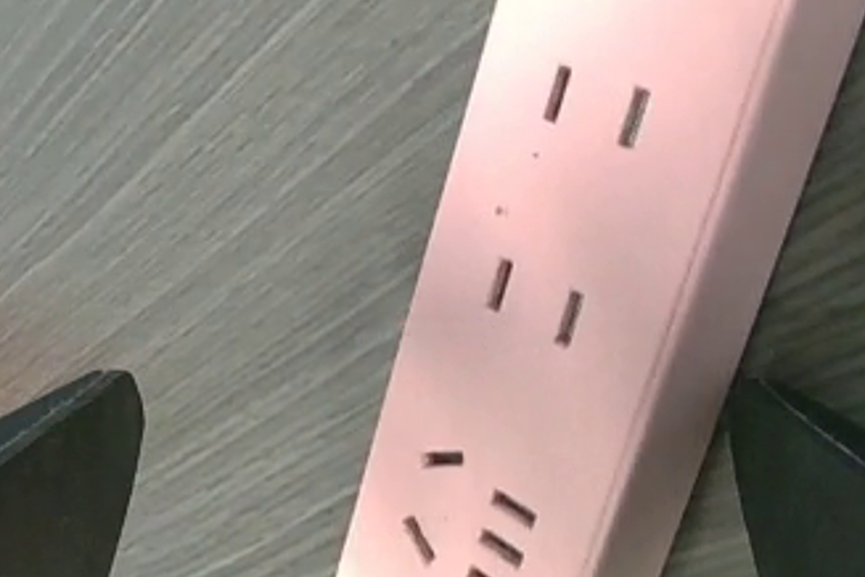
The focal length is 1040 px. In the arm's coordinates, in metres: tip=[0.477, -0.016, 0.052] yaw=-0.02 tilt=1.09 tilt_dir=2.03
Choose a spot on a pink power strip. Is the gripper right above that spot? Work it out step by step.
Pink power strip: at (657, 231)
Spot straight below the gripper: (445, 405)
Offset right in the picture: about 0.036 m
Offset up in the picture: about 0.024 m
Picture right, in the arm's axes = (cos(yaw), sin(yaw)) = (cos(-0.02), sin(-0.02)) = (1.000, -0.020)
Picture up, in the arm's axes = (-sin(yaw), cos(yaw)) = (0.020, 1.000)
Move = offset right * picture right + offset up * picture up = 0.036 * (1.000, -0.020) + 0.024 * (0.020, 1.000) = (0.036, 0.023) m
Target = tip + move = (0.477, -0.016) + (0.036, 0.023) = (0.513, 0.007) m
Distance to move = sqrt(0.036^2 + 0.023^2) = 0.043 m
Lined up (within 0.02 m)? 0.043 >= 0.02, so no
